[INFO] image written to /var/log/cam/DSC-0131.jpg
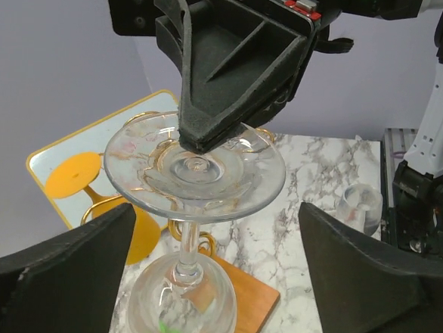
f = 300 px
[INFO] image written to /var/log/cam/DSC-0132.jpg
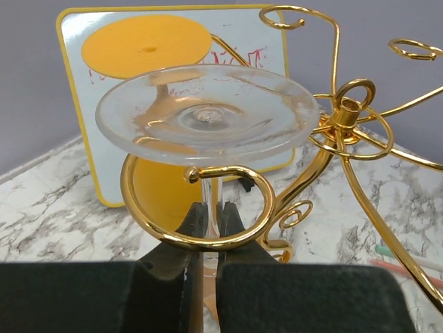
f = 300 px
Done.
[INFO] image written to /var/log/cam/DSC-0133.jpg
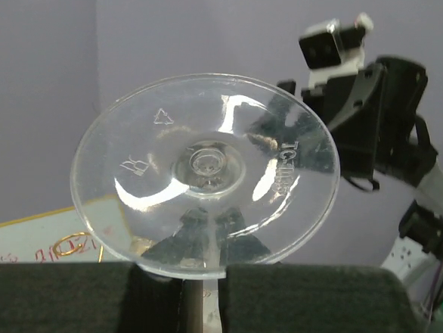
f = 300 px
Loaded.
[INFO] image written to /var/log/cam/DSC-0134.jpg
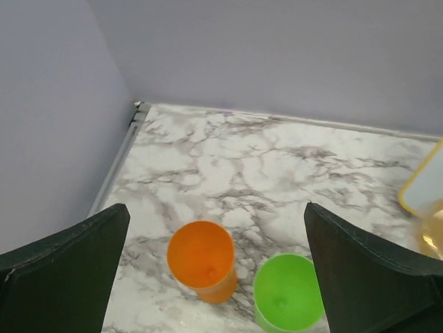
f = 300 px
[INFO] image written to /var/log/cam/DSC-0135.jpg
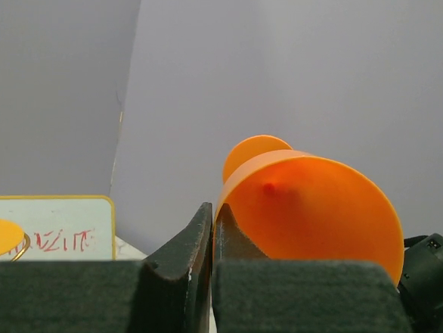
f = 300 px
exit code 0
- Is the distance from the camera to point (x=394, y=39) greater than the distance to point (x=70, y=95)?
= No
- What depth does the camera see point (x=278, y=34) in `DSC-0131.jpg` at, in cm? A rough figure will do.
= 15
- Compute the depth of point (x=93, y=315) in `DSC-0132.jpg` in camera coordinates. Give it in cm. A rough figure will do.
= 3
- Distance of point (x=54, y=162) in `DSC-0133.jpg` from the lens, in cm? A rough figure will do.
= 80
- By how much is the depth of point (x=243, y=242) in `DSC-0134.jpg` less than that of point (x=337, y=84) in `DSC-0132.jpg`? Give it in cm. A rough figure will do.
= 22
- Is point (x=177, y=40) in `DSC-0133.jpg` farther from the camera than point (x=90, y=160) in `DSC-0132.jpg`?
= Yes
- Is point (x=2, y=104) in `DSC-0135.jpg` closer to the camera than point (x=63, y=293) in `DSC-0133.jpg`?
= No
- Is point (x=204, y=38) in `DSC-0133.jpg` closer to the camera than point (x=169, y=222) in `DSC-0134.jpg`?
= No
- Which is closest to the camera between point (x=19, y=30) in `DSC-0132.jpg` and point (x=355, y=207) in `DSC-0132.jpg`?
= point (x=19, y=30) in `DSC-0132.jpg`
